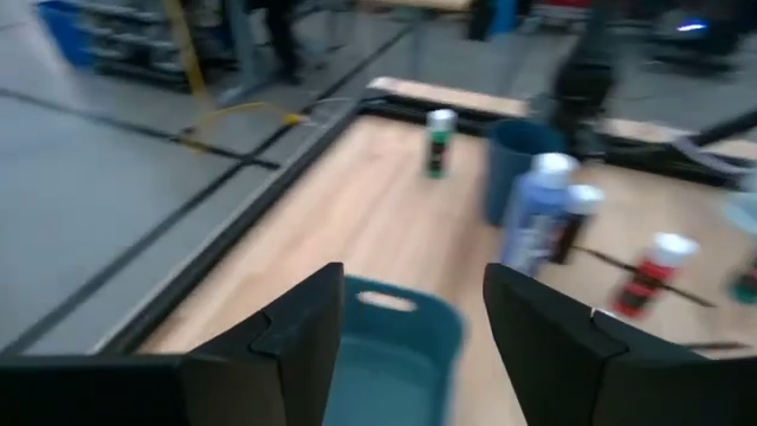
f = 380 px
Query: Suppose a hand presses on the camera-view left side of the white cap located at (552,166) and shoves it sideways; will the white cap located at (552,166) go toward the gripper or away from the gripper?
a. away from the gripper
b. toward the gripper
Result: a.
Query: If the camera panned right, would the blue bottle located at (535,211)'s distance from the centre of the view grow?
a. no
b. yes
Result: a.
Query: Suppose the planner flips the frame vertically. Which side, left or right, holds the dark blue cup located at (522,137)?
a. left
b. right
Result: b.
